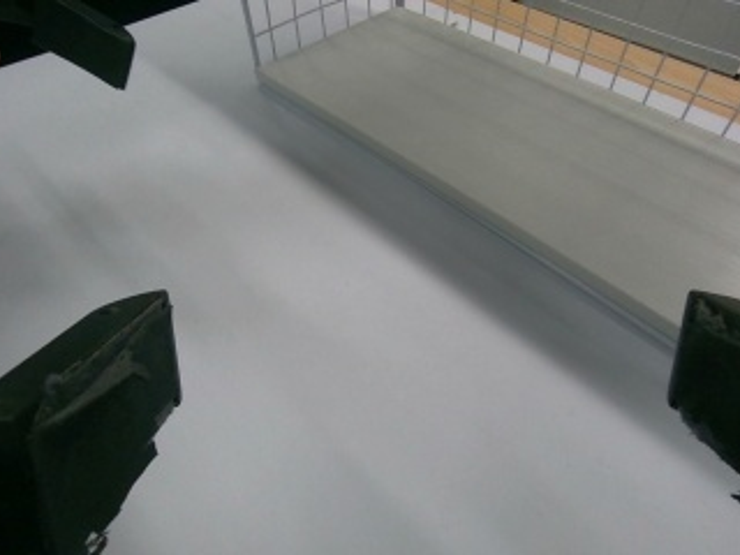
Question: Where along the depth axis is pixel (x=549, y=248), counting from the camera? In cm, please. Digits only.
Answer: 25.4

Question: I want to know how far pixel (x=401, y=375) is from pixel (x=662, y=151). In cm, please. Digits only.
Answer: 21.2

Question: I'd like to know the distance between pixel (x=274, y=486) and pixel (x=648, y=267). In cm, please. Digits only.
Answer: 20.0

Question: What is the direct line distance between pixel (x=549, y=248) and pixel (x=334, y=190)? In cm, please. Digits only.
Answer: 13.2

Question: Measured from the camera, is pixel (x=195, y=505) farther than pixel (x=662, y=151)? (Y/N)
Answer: N.

